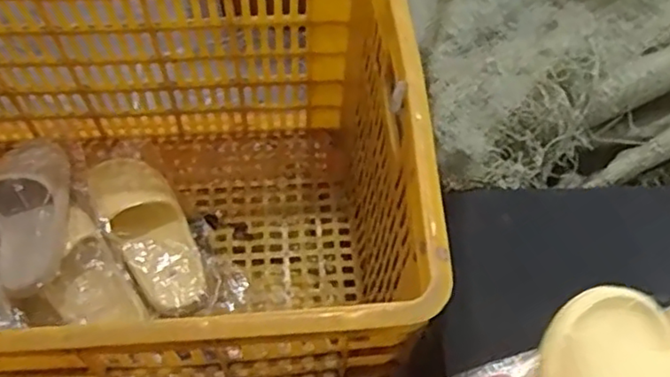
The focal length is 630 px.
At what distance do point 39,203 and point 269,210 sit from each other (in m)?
0.309

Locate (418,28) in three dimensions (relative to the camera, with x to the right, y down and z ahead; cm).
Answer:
(8.5, -16.3, 64.2)

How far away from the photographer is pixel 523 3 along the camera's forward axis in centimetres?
65.0

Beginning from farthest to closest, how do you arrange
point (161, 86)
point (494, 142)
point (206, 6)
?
1. point (161, 86)
2. point (206, 6)
3. point (494, 142)

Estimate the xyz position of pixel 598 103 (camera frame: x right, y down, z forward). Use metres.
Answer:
(0.234, -0.075, 0.559)

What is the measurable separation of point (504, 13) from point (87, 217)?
56.6 centimetres

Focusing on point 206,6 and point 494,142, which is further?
point 206,6

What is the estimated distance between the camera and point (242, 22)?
79.4cm

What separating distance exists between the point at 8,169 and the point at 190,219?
0.813ft

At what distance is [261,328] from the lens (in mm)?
431

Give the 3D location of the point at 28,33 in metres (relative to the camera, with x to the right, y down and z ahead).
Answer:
(-0.374, -0.190, 0.770)

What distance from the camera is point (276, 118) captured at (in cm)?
98.2

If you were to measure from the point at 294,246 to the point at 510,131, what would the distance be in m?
0.436

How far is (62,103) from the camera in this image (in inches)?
34.97

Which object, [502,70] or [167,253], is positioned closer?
[502,70]

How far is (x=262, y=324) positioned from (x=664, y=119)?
1.345 feet

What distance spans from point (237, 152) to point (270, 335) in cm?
57.2

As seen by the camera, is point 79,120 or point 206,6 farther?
point 79,120

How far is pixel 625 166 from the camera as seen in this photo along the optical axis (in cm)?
53.3

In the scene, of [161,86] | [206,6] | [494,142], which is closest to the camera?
[494,142]

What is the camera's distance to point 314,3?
77.6 centimetres

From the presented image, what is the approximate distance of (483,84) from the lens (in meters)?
0.537

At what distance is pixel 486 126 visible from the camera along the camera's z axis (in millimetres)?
531
